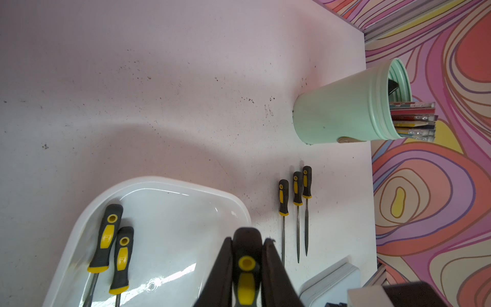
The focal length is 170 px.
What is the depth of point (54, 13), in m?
0.17
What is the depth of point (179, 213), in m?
0.22
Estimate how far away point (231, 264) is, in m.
0.07
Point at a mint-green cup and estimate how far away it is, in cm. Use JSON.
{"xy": [341, 112], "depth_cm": 27.1}
